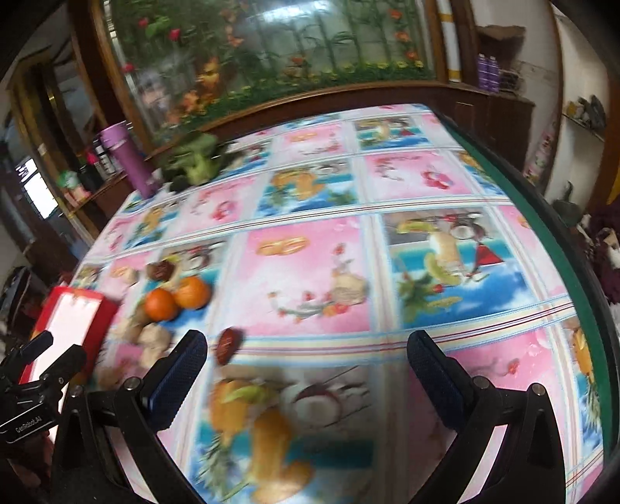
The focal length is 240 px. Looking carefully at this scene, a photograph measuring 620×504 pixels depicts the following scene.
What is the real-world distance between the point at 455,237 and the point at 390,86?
3.668 feet

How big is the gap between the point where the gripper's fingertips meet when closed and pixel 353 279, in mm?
58

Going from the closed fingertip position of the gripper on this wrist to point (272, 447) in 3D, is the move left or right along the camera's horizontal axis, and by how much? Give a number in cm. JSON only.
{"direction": "left", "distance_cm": 2.2}

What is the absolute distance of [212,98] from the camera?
100.3 cm

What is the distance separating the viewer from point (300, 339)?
165 mm

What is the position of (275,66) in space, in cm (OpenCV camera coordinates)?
(-16.4, -101.0, 91.4)

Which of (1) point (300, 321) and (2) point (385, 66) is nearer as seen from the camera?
(1) point (300, 321)

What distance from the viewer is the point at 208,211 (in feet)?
1.059

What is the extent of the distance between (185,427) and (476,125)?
58.15 inches

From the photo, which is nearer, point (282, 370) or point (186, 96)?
point (282, 370)

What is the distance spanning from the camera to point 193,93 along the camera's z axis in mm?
949

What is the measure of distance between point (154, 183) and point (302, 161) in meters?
0.390

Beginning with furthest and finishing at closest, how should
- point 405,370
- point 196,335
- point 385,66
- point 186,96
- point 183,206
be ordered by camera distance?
point 186,96, point 385,66, point 183,206, point 405,370, point 196,335

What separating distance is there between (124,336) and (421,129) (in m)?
0.530

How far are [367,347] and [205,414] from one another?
12.7 cm

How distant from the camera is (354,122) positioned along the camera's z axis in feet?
1.330

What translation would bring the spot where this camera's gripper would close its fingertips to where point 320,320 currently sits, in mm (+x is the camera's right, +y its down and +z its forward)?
(8, 6, 42)

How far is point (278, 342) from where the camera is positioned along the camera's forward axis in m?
0.167

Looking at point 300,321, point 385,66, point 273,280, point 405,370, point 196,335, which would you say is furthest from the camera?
point 385,66

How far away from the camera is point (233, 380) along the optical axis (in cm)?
15.3

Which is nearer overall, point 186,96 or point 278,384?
point 278,384

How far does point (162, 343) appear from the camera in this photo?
17.5cm

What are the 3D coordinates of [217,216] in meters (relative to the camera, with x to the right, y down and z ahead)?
(-0.123, -0.063, 0.307)

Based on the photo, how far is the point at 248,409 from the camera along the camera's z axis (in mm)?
136

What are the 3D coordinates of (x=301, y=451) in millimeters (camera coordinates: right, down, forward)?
(-4, 113, 111)

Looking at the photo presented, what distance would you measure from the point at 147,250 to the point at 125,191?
4.381 feet

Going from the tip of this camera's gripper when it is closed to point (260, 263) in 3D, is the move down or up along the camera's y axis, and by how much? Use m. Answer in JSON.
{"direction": "up", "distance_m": 0.036}
